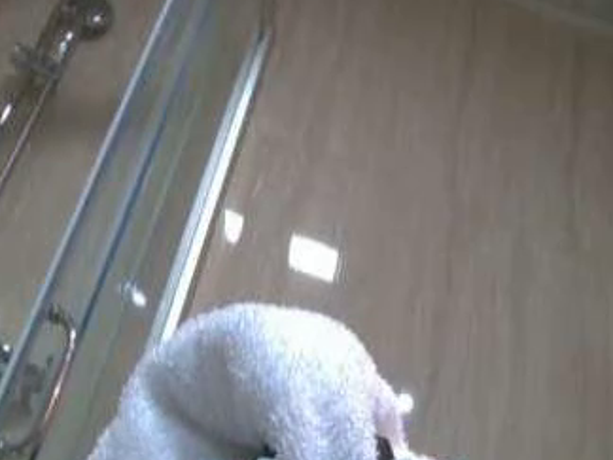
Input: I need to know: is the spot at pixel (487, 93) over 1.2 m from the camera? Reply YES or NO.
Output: YES.
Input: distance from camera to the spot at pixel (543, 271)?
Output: 1.4 m.
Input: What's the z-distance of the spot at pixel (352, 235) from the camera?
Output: 1.4 m.
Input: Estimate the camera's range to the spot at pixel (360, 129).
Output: 1.5 m.
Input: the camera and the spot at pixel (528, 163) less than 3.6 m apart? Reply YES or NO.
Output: YES.
